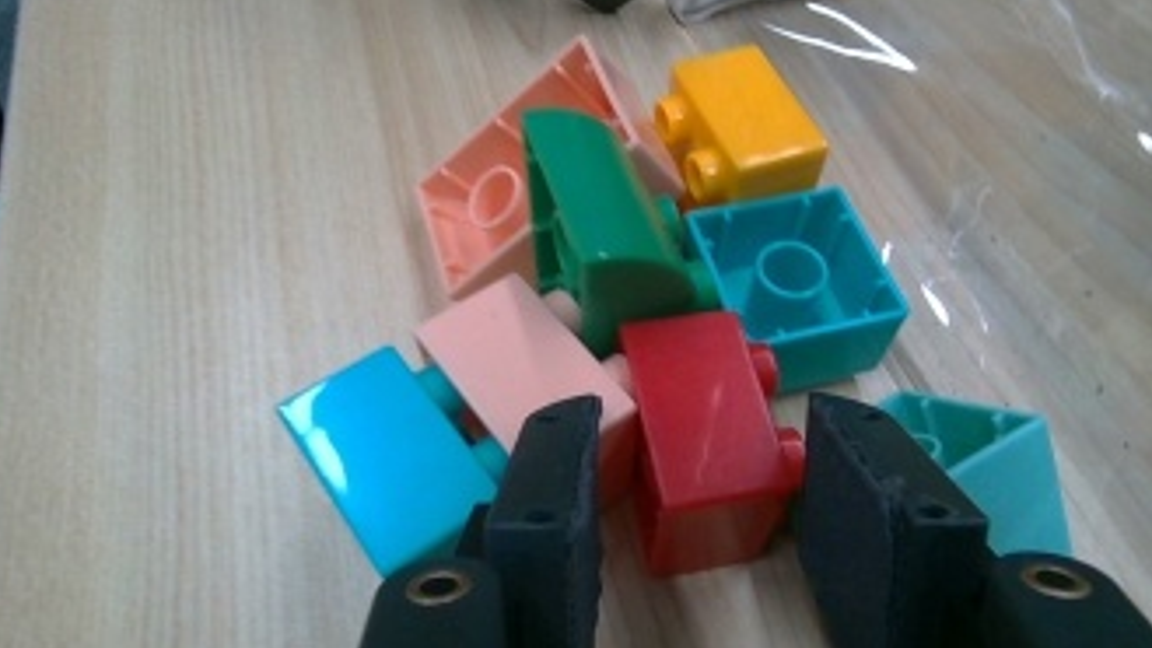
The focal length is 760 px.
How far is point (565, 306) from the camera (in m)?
0.100
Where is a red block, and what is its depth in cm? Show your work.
Position in the image: (705, 443)
Edge pixels: (645, 448), (784, 430)
Size in pixels = √((784 - 645)² + (448 - 430)²) = 140 px
Actual size ≈ 1.8 cm
Distance from the camera = focal length × actual size / size in pixels = 760 × 1.8 / 140 = 9.8 cm
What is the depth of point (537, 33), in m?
0.199
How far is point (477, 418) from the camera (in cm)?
9.3
